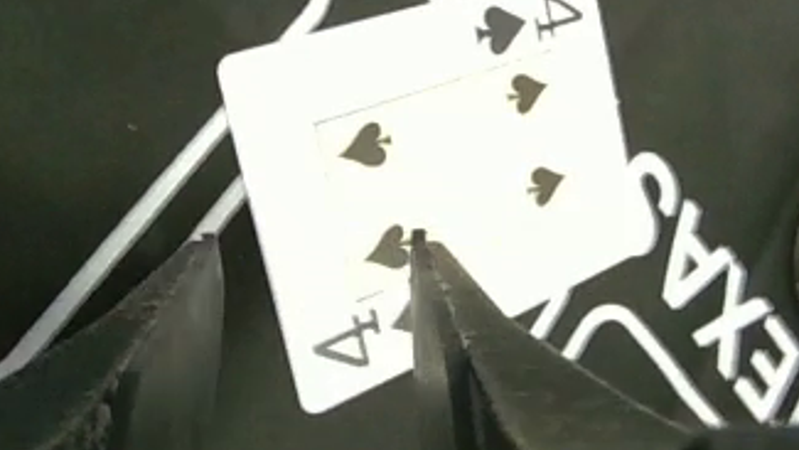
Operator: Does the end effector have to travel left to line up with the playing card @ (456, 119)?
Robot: No
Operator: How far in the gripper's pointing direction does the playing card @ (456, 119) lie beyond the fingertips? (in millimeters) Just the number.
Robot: 39
